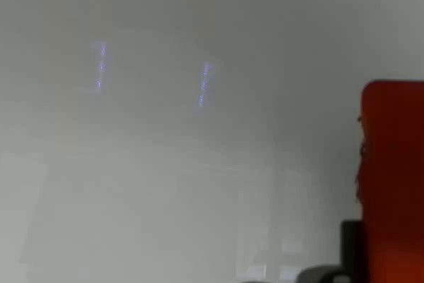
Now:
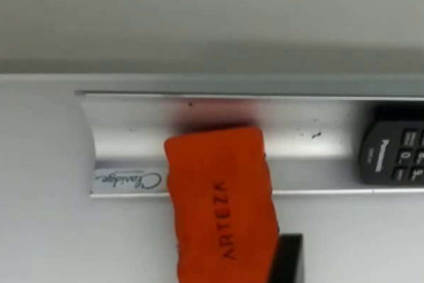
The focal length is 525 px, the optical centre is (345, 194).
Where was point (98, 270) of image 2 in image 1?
out of view
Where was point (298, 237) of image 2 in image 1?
on the gripper
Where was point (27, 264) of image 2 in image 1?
out of view
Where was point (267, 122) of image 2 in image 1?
out of view
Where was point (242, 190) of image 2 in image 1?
out of view
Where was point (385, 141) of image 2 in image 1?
out of view
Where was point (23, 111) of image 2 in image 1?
out of view
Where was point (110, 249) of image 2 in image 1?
out of view
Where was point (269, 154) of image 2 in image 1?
out of view
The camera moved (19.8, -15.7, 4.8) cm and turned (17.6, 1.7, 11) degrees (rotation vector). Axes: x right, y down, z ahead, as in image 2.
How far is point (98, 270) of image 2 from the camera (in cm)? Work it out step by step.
In image 1: out of view, so can't triangulate
Estimated depth ≈ 31.3 cm
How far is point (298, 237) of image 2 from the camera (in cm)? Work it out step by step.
In image 1: it moves with the camera, so can't triangulate
Estimated depth ≈ 15.1 cm
